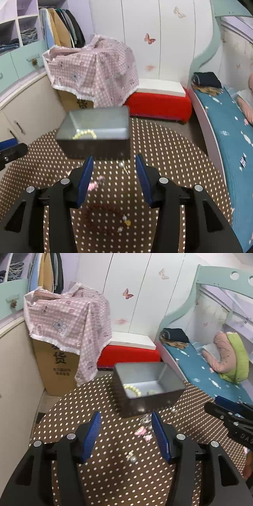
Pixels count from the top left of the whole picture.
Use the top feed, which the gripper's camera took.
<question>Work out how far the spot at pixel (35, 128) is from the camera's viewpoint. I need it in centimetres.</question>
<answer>69.3 centimetres.</answer>
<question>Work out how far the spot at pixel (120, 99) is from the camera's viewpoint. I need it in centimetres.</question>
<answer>99.0 centimetres.</answer>
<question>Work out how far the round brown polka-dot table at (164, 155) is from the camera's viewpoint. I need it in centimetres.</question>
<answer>24.2 centimetres.</answer>
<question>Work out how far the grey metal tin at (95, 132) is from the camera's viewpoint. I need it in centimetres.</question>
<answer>20.6 centimetres.</answer>
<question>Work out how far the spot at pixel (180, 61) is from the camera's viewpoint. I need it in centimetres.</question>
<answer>115.0 centimetres.</answer>
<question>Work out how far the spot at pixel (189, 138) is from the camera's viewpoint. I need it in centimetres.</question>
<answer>117.5 centimetres.</answer>
